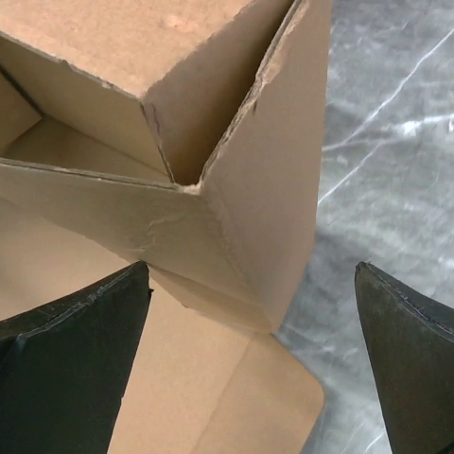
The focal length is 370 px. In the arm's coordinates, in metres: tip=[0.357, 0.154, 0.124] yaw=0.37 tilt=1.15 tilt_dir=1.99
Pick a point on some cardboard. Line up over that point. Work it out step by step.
Cardboard: at (214, 388)
Going straight down, the gripper lands at: (251, 271)
Gap right in the image ≈ -0.042 m
Gap up in the image ≈ -0.060 m
Image right, in the arm's axes = (cos(yaw), sin(yaw)) = (cos(0.37), sin(0.37)) = (0.932, 0.362)
Image up, in the arm's axes = (-sin(yaw), cos(yaw)) = (-0.362, 0.932)
Move = gap right × image right + gap up × image up = -0.042 × (0.932, 0.362) + (-0.060) × (-0.362, 0.932) = (-0.017, -0.071) m
Goal = tip + move = (0.357, 0.154) + (-0.017, -0.071) = (0.340, 0.083) m
Distance to move = √((-0.017)² + (-0.071)²) = 0.073 m
Lined up already (within 0.02 m)? 0.073 ≥ 0.02, so no
